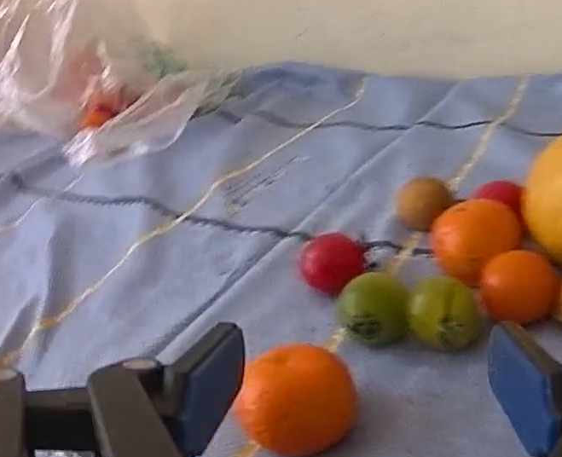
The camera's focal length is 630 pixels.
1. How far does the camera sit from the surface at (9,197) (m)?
0.508
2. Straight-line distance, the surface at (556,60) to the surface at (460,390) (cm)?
36.2
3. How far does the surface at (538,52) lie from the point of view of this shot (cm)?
47.8
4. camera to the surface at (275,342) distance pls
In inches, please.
10.5
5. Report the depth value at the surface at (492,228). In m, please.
0.251
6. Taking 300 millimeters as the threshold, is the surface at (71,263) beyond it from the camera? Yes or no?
yes
